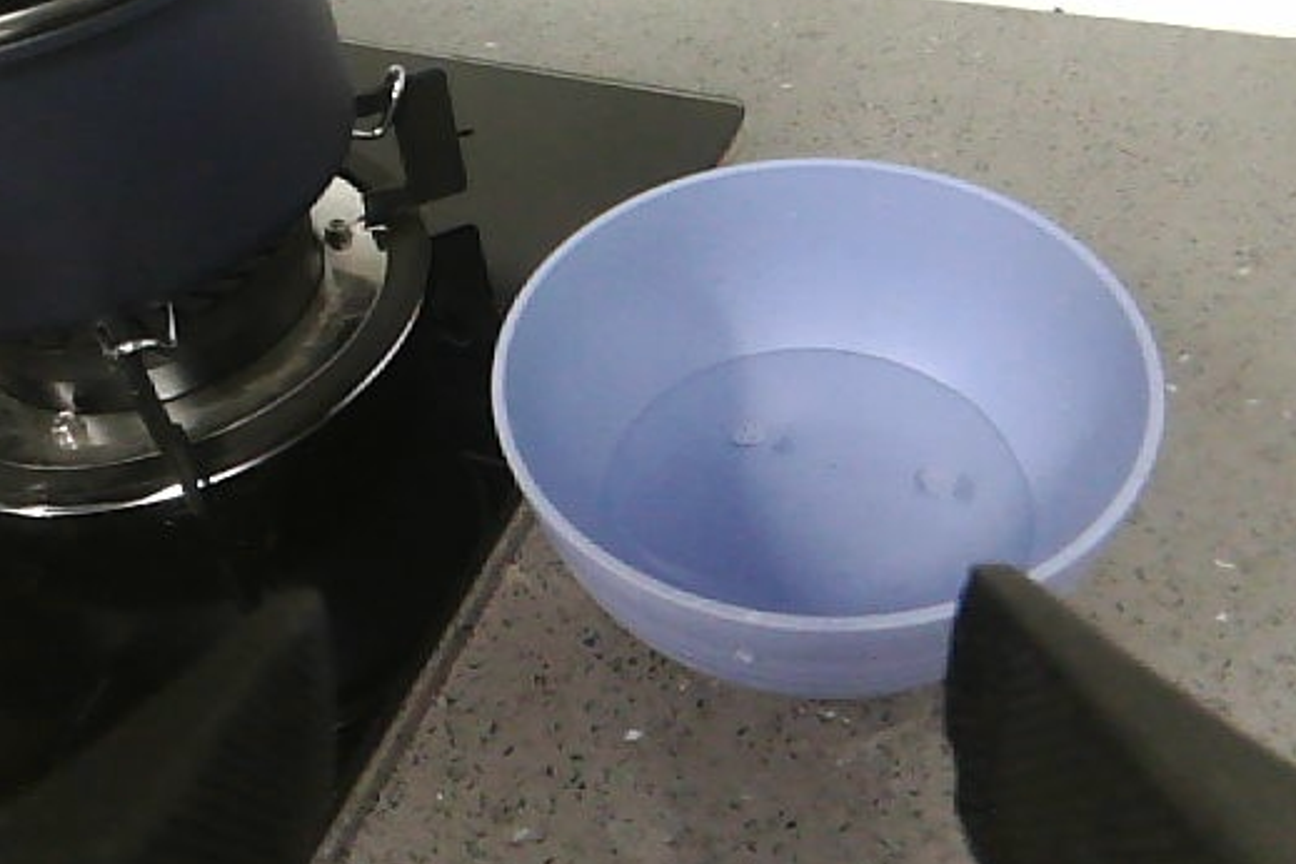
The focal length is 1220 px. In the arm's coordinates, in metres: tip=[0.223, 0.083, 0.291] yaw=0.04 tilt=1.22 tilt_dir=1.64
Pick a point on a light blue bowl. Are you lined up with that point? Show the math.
Light blue bowl: pixel (800, 390)
Spot straight below the gripper: below the image
Offset right in the image ≈ 0.033 m
Offset up in the image ≈ 0.178 m
Image right, in the arm's axes = (cos(yaw), sin(yaw)) = (cos(0.04), sin(0.04)) = (0.999, 0.040)
Image up, in the arm's axes = (-sin(yaw), cos(yaw)) = (-0.040, 0.999)
Move = offset right × image right + offset up × image up = 0.033 × (0.999, 0.040) + 0.178 × (-0.040, 0.999) = (0.026, 0.179) m
Target = tip + move = (0.223, 0.083) + (0.026, 0.179) = (0.249, 0.262) m
Length of the move = √(0.026² + 0.179²) = 0.181 m
Lined up (within 0.02 m)? 0.181 ≥ 0.02, so no
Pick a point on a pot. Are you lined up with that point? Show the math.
Pot: pixel (96, 98)
Spot straight below the gripper: below the image
Offset right in the image ≈ -0.124 m
Offset up in the image ≈ 0.180 m
Image right, in the arm's axes = (cos(yaw), sin(yaw)) = (cos(0.04), sin(0.04)) = (0.999, 0.040)
Image up, in the arm's axes = (-sin(yaw), cos(yaw)) = (-0.040, 0.999)
Move = offset right × image right + offset up × image up = -0.124 × (0.999, 0.040) + 0.180 × (-0.040, 0.999) = (-0.131, 0.175) m
Target = tip + move = (0.223, 0.083) + (-0.131, 0.175) = (0.092, 0.258) m
Length of the move = √((-0.131)² + 0.175²) = 0.219 m
Lined up (within 0.02 m)? 0.219 ≥ 0.02, so no
